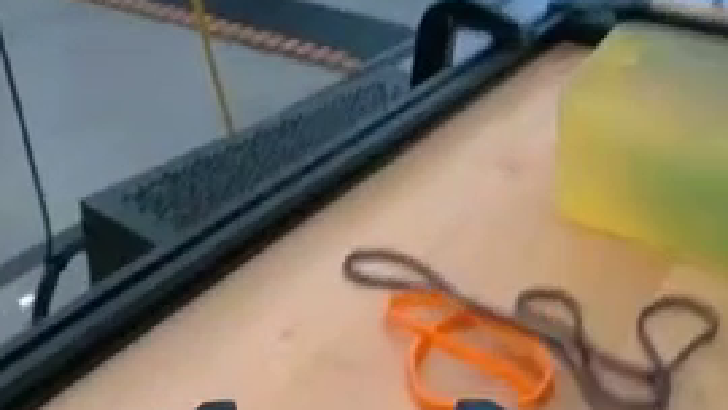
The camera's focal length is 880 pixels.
Q: Between the surface at (254,230) and the surface at (319,20), what's closest to the camera?
A: The surface at (254,230).
Q: dist the surface at (182,84) to the surface at (319,20)?
A: Around 0.74 m.
Q: Tell me which of the surface at (95,246) and the surface at (28,192) is more distant from the lens.
A: The surface at (28,192).
Q: i need the depth for the surface at (637,362)
A: Around 0.36 m.
